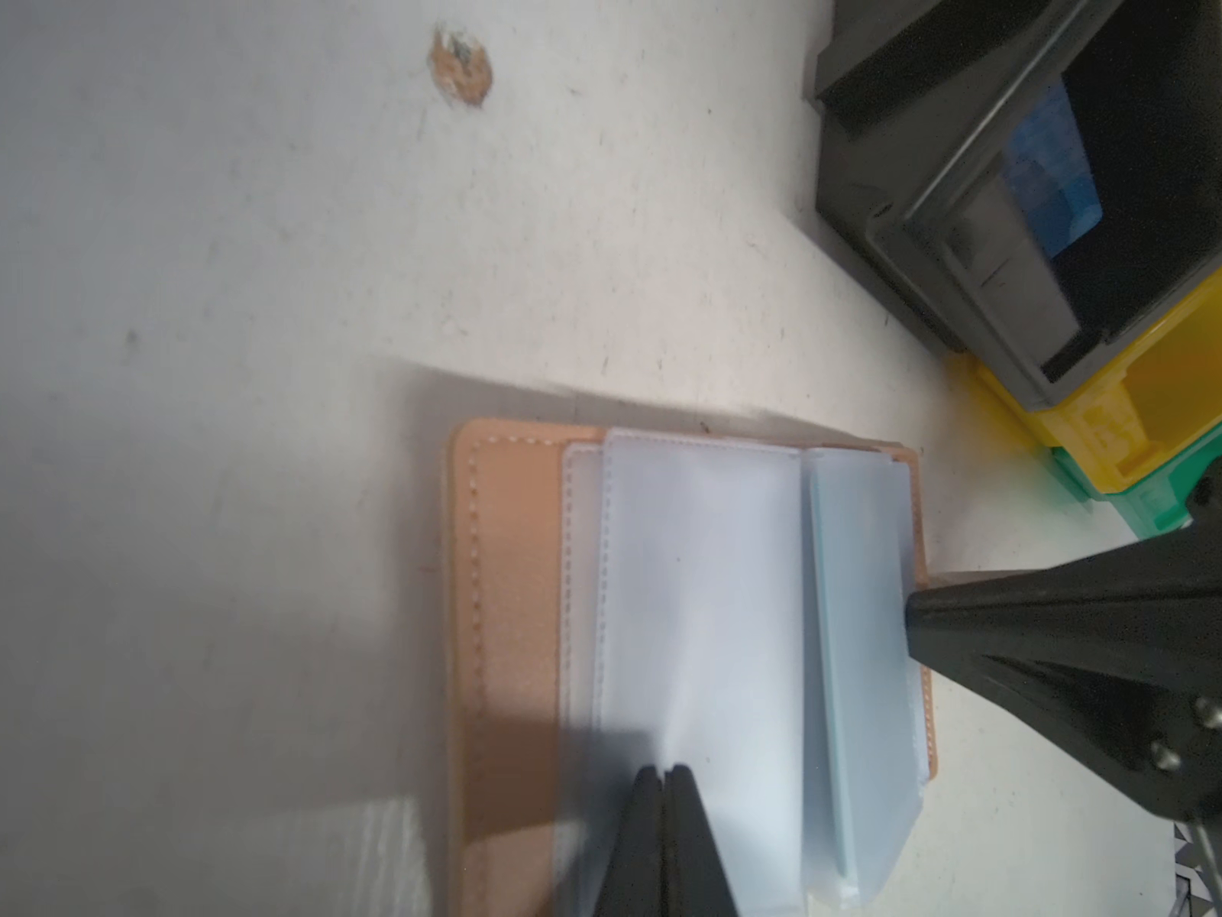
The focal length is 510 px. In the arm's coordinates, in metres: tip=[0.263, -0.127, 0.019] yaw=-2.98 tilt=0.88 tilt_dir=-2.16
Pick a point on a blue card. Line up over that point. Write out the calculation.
Blue card: pixel (1050, 184)
Going straight down, the gripper lands at: (620, 772)
Gap right in the picture ≈ 0.116 m
Gap up in the picture ≈ 0.140 m
Picture right, in the arm's axes = (cos(yaw), sin(yaw)) = (cos(-2.98), sin(-2.98)) = (-0.987, -0.161)
Picture up, in the arm's axes = (-sin(yaw), cos(yaw)) = (0.161, -0.987)
Move = gap right · picture right + gap up · picture up = 0.116 · (-0.987, -0.161) + 0.140 · (0.161, -0.987) = (-0.092, -0.157) m
Goal = tip + move = (0.263, -0.127) + (-0.092, -0.157) = (0.171, -0.284) m
Distance to move = √((-0.092)² + (-0.157)²) = 0.182 m
Lined up before the move (within 0.02 m)? 0.182 ≥ 0.02, so no
